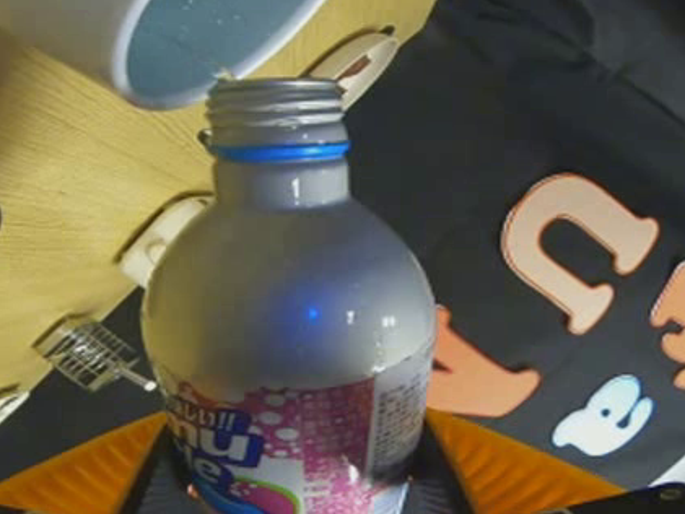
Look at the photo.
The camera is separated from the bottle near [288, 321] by 9.3 centimetres.
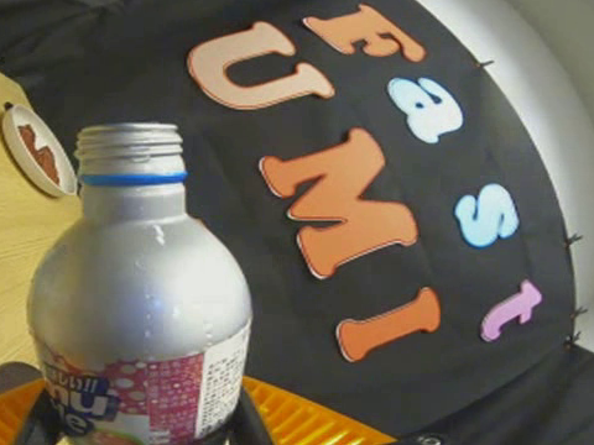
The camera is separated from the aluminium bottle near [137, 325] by 8.2 centimetres.
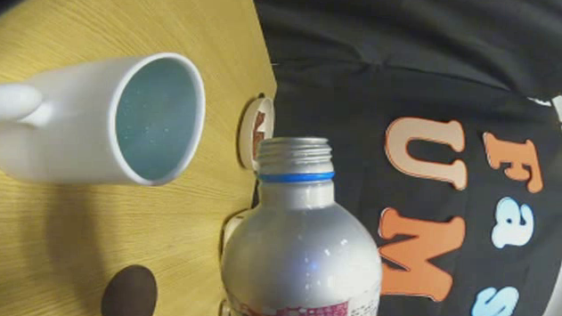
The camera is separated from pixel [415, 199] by 81.6 centimetres.
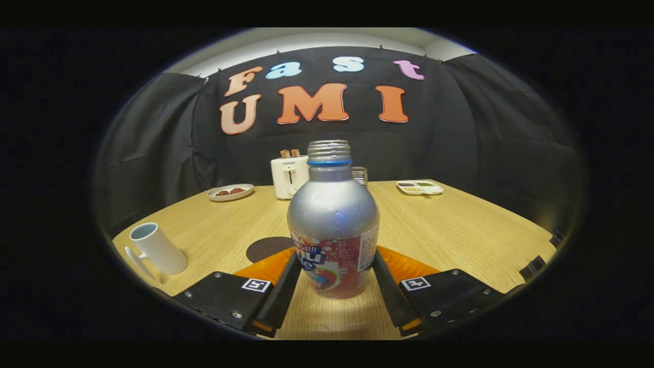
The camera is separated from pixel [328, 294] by 11.6 centimetres.
